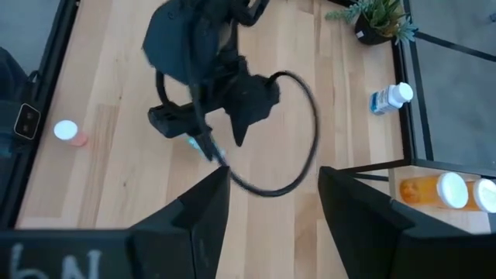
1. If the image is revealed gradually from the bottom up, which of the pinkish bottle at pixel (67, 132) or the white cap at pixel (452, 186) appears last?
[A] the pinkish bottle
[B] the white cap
A
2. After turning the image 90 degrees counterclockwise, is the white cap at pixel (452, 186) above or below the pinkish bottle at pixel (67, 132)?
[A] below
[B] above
B
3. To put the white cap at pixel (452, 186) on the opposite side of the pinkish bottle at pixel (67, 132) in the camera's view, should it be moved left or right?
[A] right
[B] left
B
